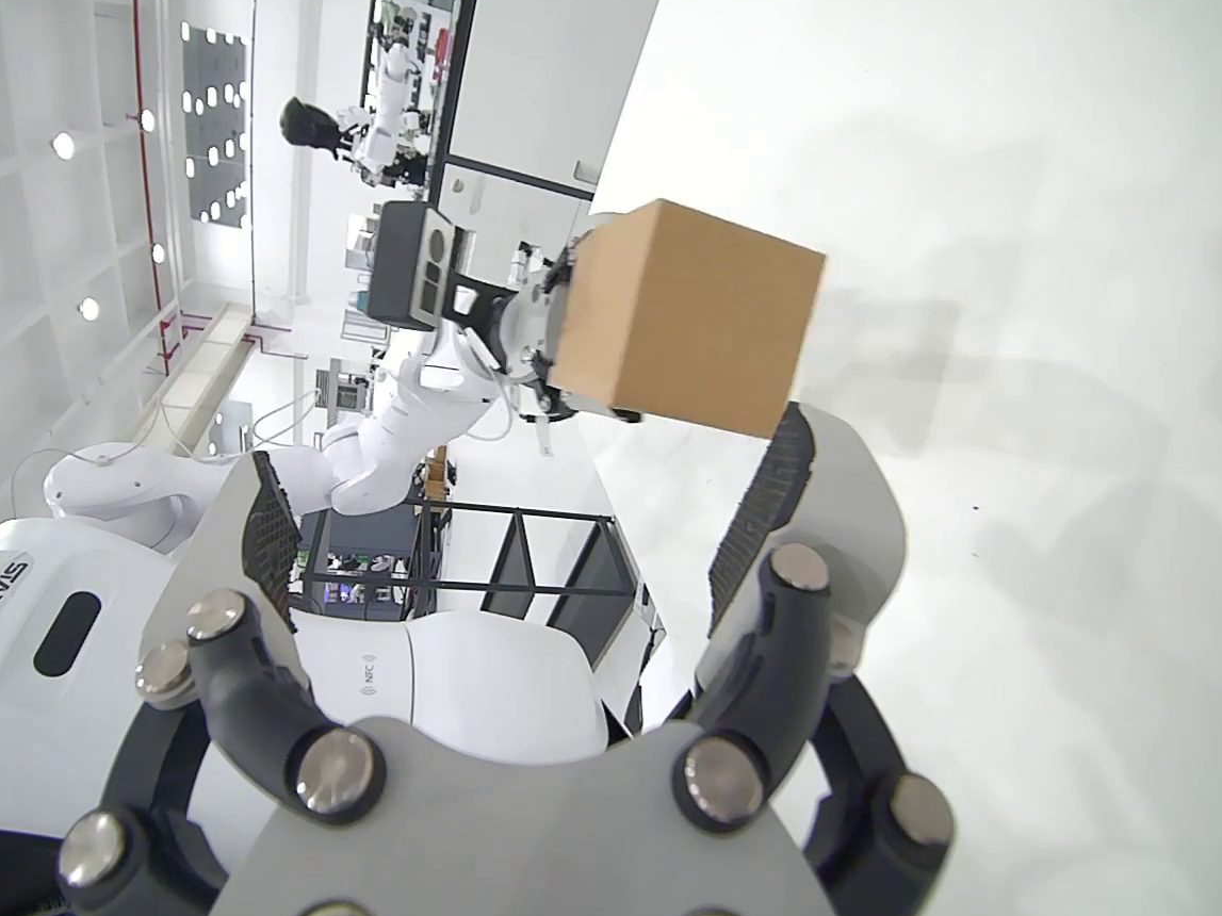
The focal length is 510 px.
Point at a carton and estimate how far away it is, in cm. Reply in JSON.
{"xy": [688, 319], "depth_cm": 20.6}
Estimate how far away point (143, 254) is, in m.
5.82
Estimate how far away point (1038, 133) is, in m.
0.21
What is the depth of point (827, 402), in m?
0.32
